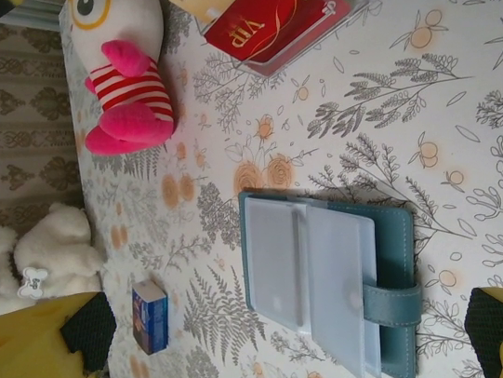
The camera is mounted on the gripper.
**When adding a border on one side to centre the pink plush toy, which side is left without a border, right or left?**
right

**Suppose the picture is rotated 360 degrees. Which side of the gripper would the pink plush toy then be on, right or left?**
left

